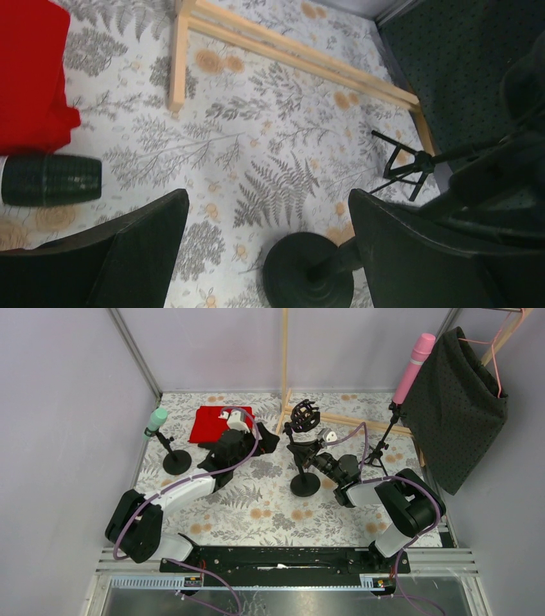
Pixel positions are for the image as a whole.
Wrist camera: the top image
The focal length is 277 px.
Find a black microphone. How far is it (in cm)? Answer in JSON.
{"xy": [51, 180], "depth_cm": 20.9}
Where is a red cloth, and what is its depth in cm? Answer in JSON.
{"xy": [28, 77], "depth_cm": 22.5}
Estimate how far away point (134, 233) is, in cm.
8.9
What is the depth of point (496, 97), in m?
0.54
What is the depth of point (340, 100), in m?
0.53
